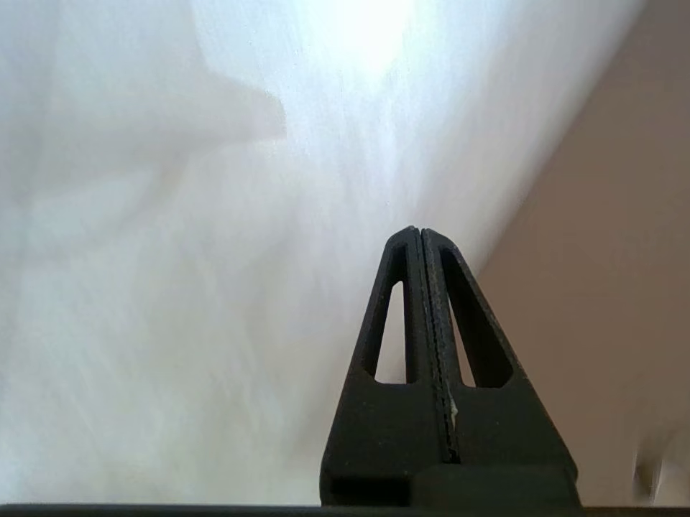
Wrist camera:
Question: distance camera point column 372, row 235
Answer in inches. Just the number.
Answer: 8.5

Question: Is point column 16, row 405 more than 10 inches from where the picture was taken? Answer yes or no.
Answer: No

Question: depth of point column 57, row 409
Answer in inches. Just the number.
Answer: 7.9

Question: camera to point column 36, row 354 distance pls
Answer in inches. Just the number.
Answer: 7.2

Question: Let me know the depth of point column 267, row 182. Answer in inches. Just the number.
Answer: 7.1

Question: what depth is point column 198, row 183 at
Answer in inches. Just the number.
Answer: 6.7

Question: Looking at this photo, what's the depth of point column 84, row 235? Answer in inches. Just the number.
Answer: 6.5

